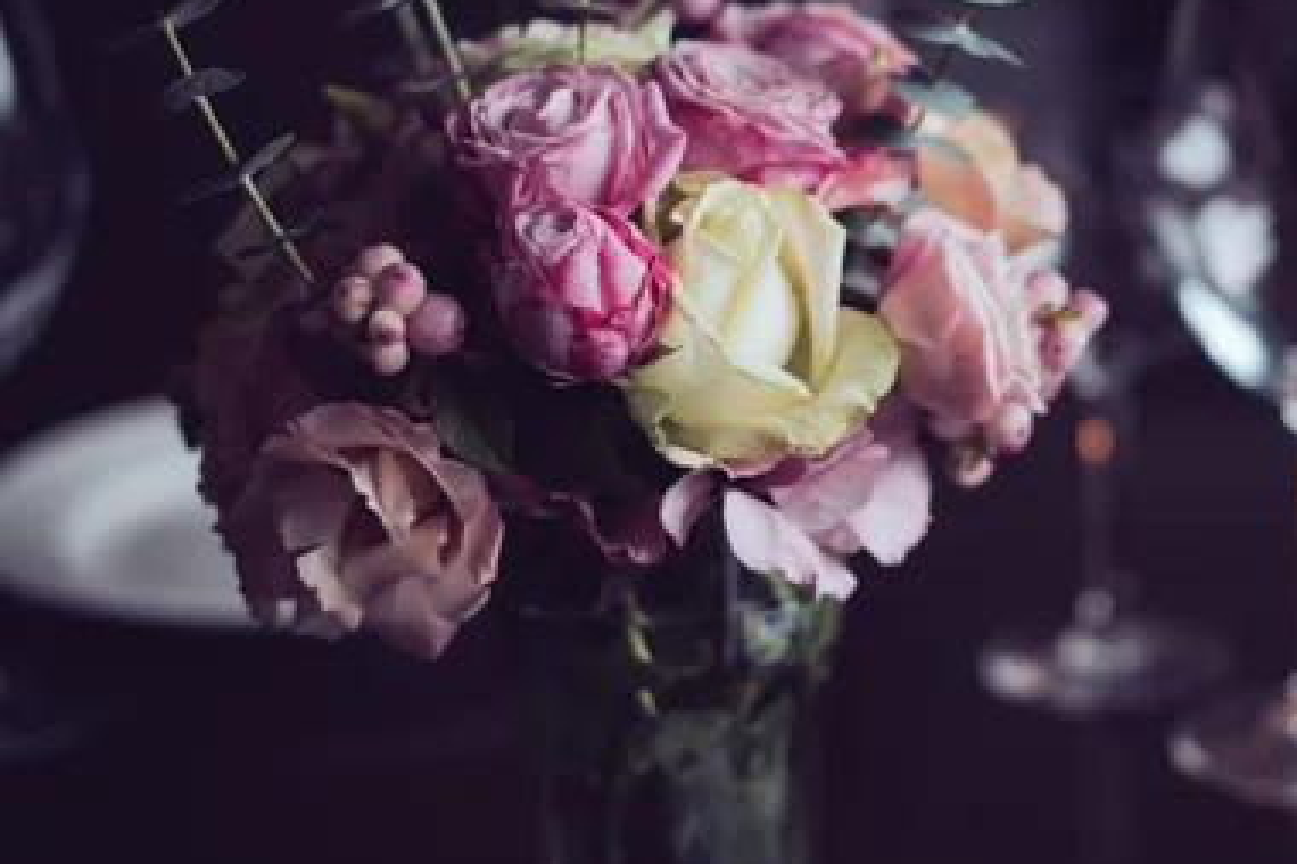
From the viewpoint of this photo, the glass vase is 72.6 centimeters away.
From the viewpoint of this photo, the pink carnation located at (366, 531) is 67.8 centimeters away.
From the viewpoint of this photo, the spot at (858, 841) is 82.6 centimeters away.
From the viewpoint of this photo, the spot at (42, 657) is 90.6 centimeters away.
